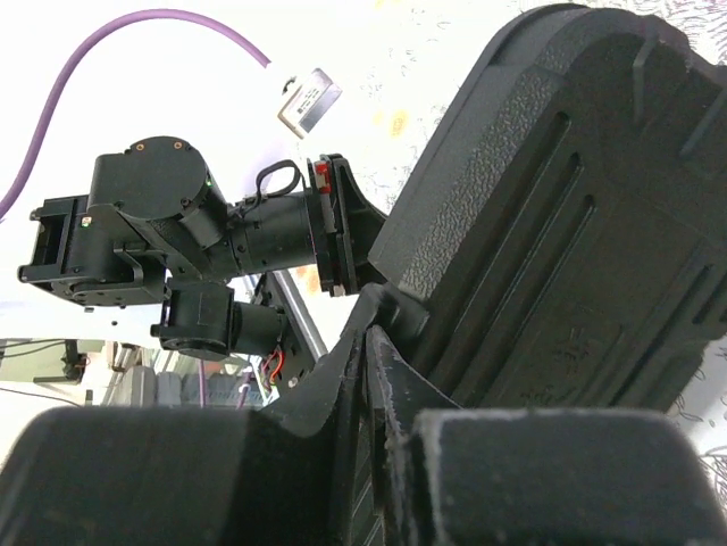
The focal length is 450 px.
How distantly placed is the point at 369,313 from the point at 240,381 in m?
0.541

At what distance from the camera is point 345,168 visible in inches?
11.86

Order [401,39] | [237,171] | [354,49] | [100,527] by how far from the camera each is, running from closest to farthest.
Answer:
[100,527]
[401,39]
[354,49]
[237,171]

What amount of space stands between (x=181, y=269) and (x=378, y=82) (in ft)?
1.079

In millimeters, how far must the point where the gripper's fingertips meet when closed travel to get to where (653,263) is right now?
105

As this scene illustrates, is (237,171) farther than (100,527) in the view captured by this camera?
Yes

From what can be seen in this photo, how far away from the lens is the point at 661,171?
0.467ft

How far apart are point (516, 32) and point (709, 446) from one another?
20.8 cm

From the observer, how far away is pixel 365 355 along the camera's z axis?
131 mm

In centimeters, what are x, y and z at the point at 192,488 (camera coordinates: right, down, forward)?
(-1.2, 1.4, 3.0)

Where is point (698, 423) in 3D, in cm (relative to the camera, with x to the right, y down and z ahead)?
(16.2, 7.1, 21.5)

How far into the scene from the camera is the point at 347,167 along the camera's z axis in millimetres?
303

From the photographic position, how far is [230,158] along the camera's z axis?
707 millimetres

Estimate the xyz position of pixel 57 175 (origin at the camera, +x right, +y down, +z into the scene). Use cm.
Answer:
(-43.4, -14.3, 61.5)

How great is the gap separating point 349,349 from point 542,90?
90 mm

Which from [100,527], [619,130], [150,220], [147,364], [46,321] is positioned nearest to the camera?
[100,527]

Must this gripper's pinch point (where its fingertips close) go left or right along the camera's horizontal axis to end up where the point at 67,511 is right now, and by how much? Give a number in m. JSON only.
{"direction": "left", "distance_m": 0.019}

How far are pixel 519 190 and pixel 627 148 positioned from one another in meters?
0.038

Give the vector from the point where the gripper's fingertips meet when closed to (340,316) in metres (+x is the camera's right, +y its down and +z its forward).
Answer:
(-0.028, 0.022, 0.324)

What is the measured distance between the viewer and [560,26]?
127 millimetres

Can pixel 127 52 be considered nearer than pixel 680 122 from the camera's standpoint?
No

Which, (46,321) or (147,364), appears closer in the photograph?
(46,321)

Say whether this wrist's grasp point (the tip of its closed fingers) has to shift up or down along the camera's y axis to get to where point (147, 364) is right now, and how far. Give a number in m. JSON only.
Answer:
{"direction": "down", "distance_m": 0.169}

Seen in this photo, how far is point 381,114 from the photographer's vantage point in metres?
0.492

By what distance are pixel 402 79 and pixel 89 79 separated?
420mm

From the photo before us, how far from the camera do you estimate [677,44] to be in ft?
0.429

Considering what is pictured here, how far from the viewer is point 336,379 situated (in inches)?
3.71
